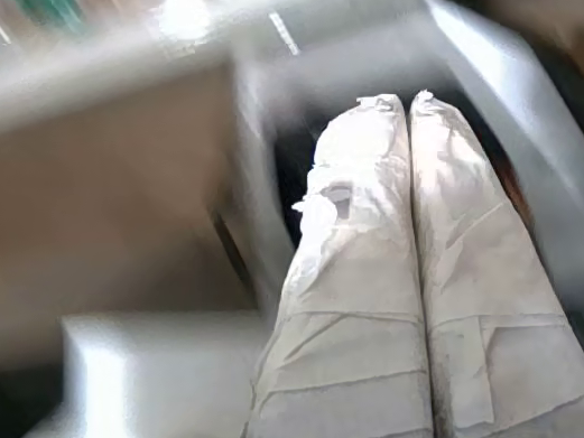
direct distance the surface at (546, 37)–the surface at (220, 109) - 555 millimetres
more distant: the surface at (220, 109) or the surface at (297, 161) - the surface at (220, 109)
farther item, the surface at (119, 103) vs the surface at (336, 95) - the surface at (119, 103)
